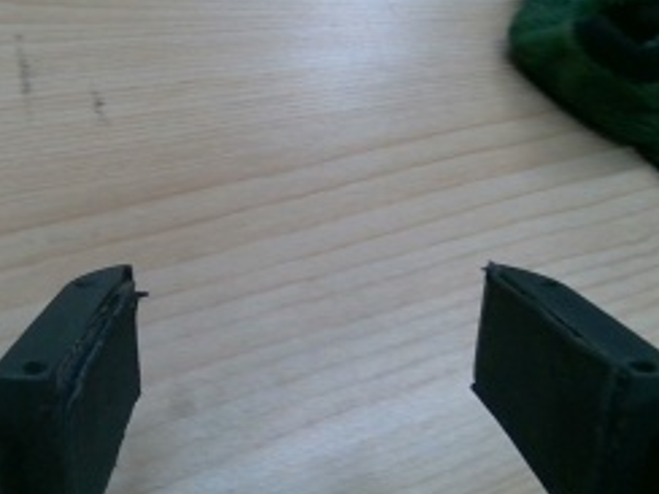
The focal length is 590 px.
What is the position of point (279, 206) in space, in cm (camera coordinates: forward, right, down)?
(17.2, -1.5, -1.2)

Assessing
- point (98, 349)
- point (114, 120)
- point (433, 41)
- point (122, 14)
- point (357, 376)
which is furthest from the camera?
point (433, 41)

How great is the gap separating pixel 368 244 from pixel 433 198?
0.096 feet

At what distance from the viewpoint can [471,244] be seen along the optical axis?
0.18 metres

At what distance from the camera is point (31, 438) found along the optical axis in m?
0.06

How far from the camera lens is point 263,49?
20.9 cm

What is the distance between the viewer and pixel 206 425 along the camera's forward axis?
13.2cm

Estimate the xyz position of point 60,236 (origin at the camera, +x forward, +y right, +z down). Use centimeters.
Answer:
(15.0, -7.2, -0.3)

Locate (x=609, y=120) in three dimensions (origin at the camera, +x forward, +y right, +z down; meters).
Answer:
(0.215, 0.094, -0.043)

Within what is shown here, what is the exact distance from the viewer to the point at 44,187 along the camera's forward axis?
15.7 centimetres

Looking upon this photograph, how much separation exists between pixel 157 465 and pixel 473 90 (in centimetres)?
16.8

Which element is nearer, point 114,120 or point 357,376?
point 357,376

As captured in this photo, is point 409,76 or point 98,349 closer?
point 98,349

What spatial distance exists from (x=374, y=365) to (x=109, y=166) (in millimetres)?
94

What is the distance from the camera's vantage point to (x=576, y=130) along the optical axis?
22.0 centimetres

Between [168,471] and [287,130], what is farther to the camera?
[287,130]

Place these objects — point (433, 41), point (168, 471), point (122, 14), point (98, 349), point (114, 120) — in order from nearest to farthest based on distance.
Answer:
point (98, 349) → point (168, 471) → point (114, 120) → point (122, 14) → point (433, 41)

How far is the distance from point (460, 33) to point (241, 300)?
14.9cm

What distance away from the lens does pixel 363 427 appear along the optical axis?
0.14m

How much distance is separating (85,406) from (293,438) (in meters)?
0.07

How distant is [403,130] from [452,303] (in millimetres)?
65

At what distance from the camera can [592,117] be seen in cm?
21.9

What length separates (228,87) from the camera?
195 millimetres
